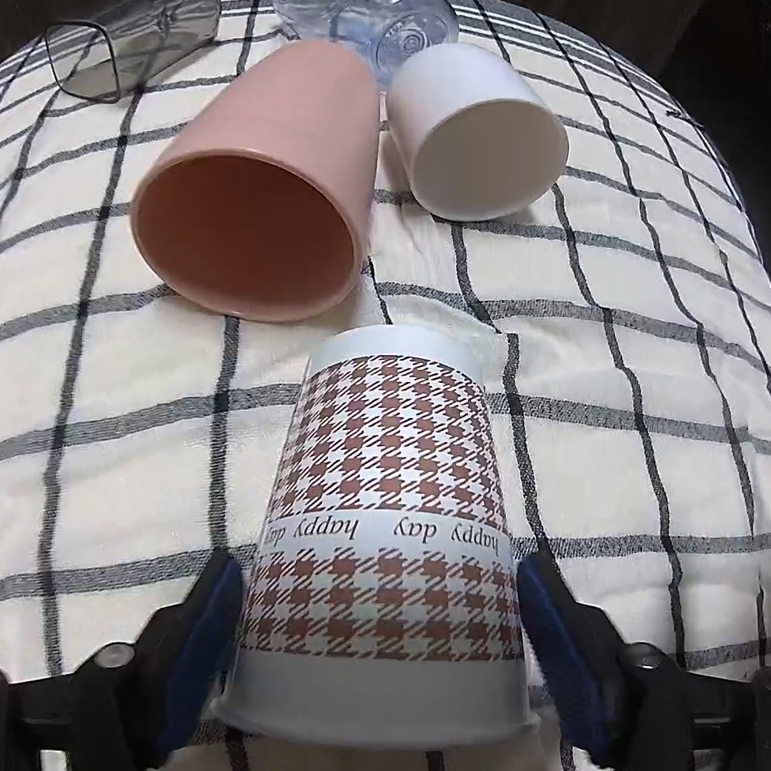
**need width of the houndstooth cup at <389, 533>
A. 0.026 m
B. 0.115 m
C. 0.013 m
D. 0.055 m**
D

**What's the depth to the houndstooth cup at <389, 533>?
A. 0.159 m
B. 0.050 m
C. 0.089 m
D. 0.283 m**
C

